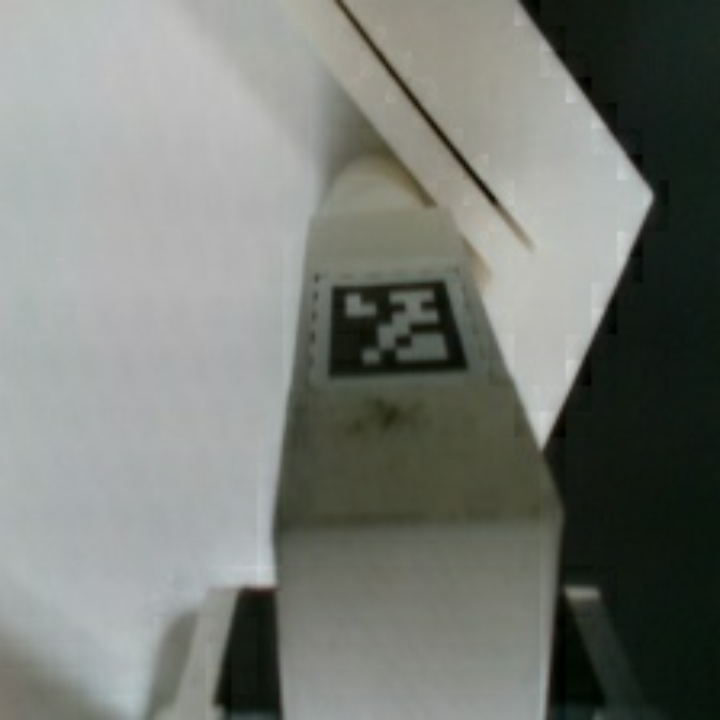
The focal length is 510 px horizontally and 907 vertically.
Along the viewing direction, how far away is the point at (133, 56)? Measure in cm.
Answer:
12.6 cm
